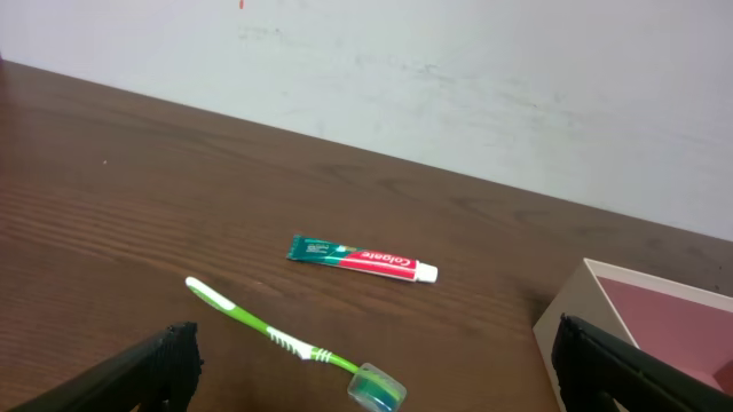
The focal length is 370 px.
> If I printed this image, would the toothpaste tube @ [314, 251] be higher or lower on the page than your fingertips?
Higher.
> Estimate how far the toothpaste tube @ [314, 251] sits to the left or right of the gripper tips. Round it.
Left 2 inches.
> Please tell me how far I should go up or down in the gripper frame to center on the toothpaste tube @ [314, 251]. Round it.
Down 5 inches.
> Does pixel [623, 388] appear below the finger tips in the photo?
Yep.
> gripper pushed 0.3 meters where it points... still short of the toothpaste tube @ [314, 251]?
Nope.
